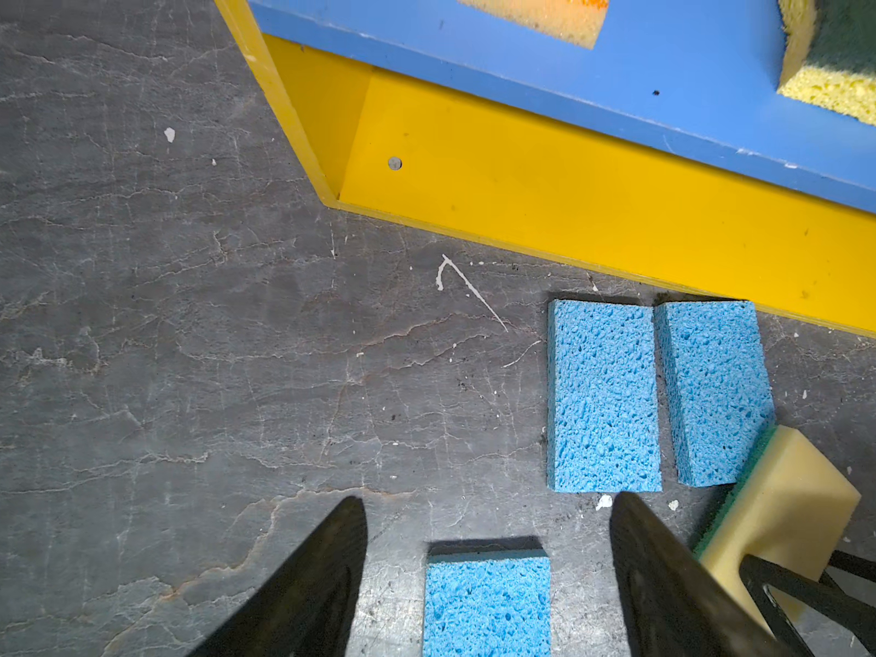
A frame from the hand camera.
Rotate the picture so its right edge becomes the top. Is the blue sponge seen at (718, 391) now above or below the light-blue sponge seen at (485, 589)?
above

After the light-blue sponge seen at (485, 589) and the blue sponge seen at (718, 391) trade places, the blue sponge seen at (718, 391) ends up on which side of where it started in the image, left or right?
left

